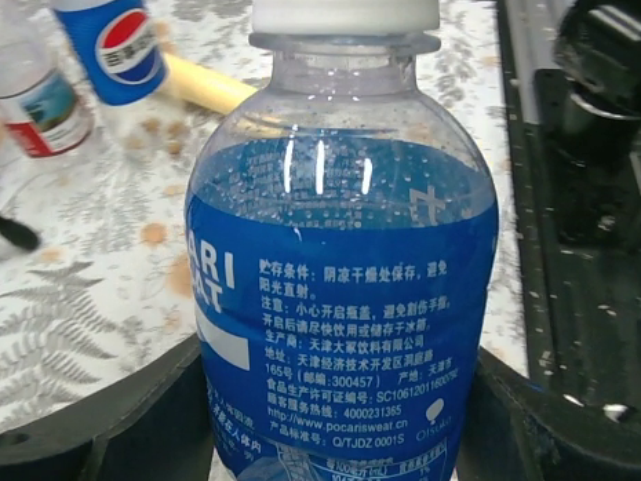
Could you estimate how far the surface at (97, 94) is from the camera? Answer in a sentence.
From where the picture was taken, the surface at (97, 94) is about 42.2 cm away.

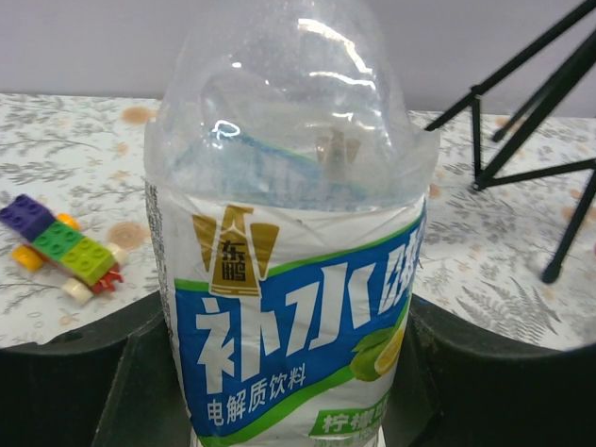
Could you estimate how far the surface at (159, 22) is from the camera? Answer in a sentence.
From where the picture was taken, the surface at (159, 22) is about 46.5 cm away.

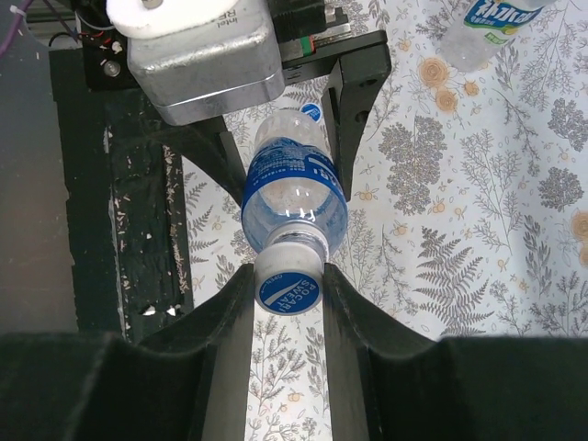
Could you estimate how far the surface at (28, 390) is from the camera? Answer in a sentence.
From where the picture was taken, the surface at (28, 390) is about 3.1 cm away.

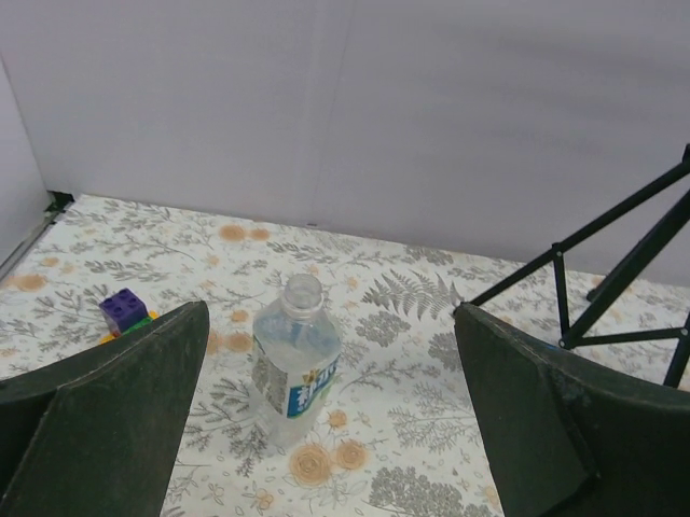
Could you estimate how far the surface at (552, 396) is from the camera? Answer in a sentence.
From where the picture was taken, the surface at (552, 396) is about 8.5 cm away.

